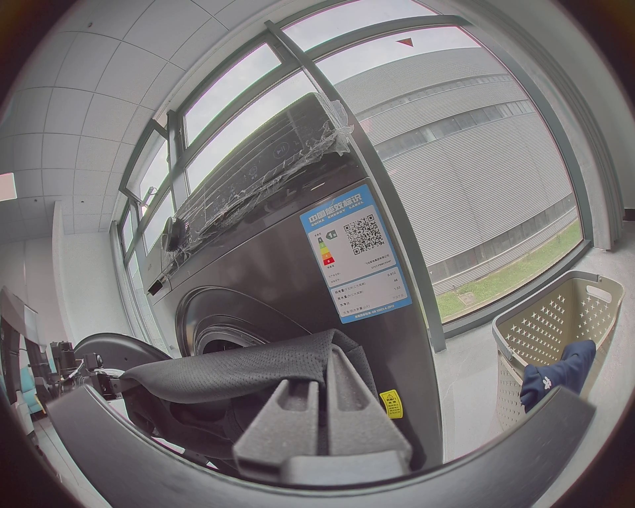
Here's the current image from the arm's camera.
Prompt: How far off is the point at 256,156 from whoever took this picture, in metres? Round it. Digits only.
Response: 0.17

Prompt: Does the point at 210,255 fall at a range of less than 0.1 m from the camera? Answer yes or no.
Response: no

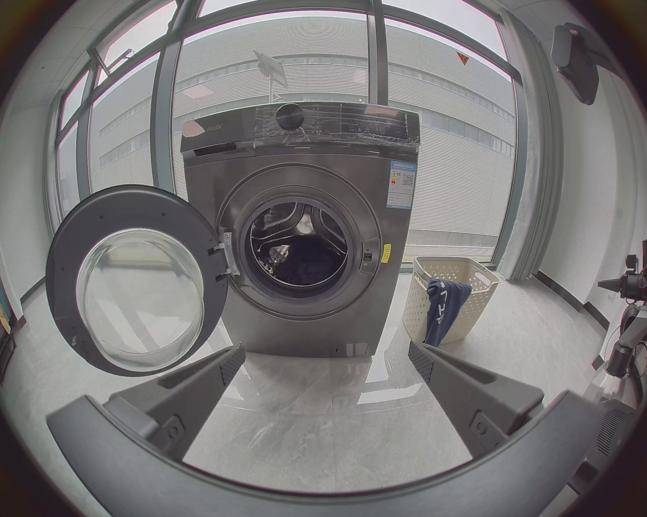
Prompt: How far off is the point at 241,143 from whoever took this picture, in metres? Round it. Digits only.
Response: 0.33

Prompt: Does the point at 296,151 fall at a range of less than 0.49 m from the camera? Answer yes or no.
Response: yes

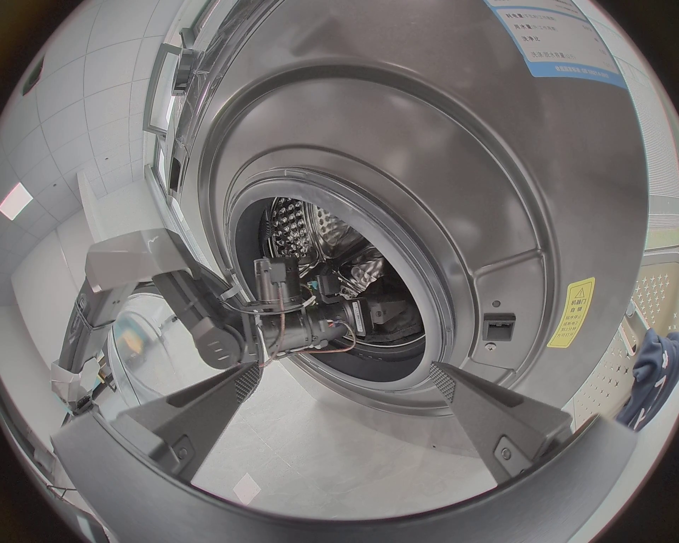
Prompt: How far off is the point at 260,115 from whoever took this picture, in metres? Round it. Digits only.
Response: 0.11

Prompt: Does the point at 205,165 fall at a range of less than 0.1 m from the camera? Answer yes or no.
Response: no

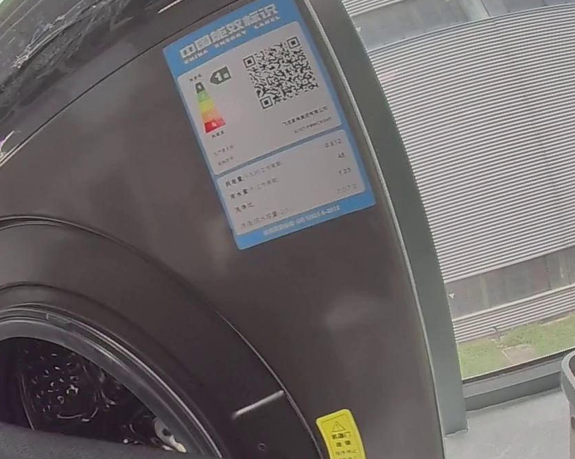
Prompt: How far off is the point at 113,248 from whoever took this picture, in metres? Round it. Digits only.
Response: 0.19

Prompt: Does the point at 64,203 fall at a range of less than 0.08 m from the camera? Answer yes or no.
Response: no

